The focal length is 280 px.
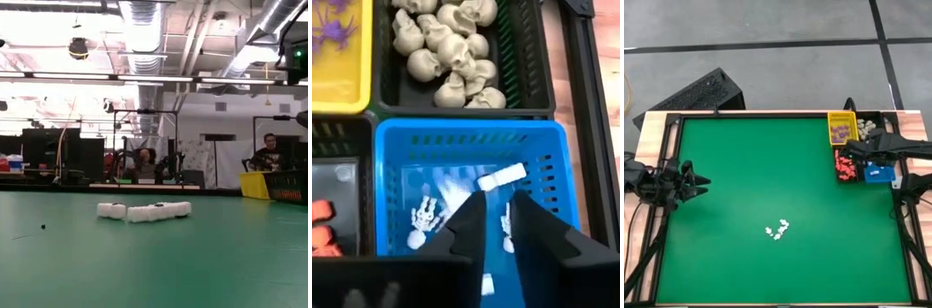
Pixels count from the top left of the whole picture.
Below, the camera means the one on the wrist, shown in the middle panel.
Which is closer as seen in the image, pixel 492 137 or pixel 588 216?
pixel 492 137

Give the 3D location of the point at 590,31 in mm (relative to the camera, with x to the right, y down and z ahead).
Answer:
(113, -111, 246)

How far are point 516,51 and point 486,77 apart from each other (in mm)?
31

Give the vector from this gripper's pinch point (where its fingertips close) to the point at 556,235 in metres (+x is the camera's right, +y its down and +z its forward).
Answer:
(0.008, 0.001, -0.041)

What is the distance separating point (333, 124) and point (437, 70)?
8.5 centimetres

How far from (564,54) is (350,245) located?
0.784ft

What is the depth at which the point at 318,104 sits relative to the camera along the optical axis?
0.446ft

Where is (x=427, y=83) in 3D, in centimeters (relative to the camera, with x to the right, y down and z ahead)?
(-2.9, -5.4, 21.2)

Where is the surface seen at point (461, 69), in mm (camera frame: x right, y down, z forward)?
(-3, -60, 196)

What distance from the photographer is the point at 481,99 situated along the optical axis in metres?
0.20

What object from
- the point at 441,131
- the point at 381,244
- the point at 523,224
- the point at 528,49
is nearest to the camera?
the point at 523,224

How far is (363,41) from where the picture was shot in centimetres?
14.8

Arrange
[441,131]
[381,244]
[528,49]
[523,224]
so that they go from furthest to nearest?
[528,49]
[441,131]
[381,244]
[523,224]

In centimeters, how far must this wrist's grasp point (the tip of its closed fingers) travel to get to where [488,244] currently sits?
9.8

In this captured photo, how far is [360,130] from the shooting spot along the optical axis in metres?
0.15

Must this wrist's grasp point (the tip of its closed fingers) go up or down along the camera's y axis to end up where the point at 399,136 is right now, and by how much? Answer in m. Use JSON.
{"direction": "up", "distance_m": 0.028}

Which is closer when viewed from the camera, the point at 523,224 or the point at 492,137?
the point at 523,224

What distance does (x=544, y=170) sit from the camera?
0.18 meters

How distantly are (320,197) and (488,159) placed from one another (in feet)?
0.37

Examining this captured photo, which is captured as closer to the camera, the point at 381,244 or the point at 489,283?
the point at 381,244

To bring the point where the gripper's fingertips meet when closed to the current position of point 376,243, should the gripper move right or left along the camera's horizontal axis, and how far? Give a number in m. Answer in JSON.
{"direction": "left", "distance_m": 0.054}

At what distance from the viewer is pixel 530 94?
18.9 centimetres

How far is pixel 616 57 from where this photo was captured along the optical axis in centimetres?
27.5

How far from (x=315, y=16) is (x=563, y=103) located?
20.6cm

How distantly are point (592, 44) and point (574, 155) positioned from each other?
0.331 feet

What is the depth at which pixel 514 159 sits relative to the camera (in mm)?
203

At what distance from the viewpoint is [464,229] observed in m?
0.07
